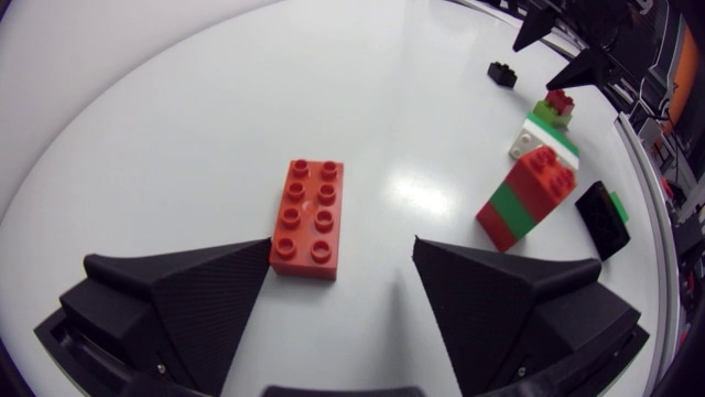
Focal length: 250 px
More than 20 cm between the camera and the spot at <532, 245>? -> No.
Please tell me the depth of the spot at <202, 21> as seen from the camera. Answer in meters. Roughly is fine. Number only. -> 0.40
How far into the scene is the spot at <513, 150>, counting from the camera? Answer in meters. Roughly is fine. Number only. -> 0.17
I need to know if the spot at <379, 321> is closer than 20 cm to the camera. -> Yes.
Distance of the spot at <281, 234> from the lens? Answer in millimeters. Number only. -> 113
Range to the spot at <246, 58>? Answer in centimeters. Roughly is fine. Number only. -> 28
